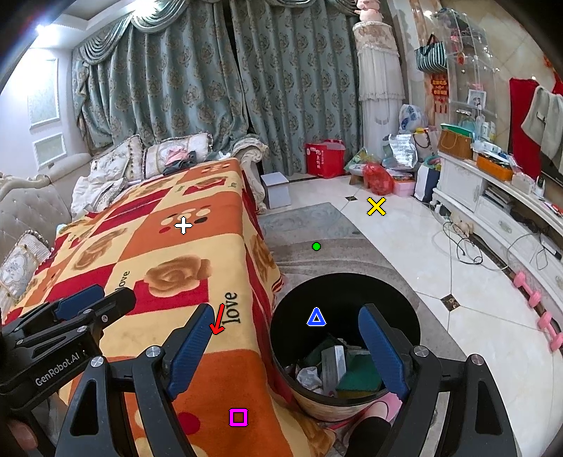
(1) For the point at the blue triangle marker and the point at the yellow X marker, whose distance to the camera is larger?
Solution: the point at the yellow X marker
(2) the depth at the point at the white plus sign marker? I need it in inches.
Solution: around 20.0 inches
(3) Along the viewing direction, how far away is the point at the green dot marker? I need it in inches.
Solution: around 46.8 inches
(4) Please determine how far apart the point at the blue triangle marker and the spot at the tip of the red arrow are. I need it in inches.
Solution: around 7.2 inches
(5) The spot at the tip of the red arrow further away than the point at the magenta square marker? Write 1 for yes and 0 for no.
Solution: 1
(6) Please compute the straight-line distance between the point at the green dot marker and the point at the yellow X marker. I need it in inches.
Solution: around 26.6 inches
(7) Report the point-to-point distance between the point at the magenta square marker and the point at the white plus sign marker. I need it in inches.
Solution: around 18.1 inches
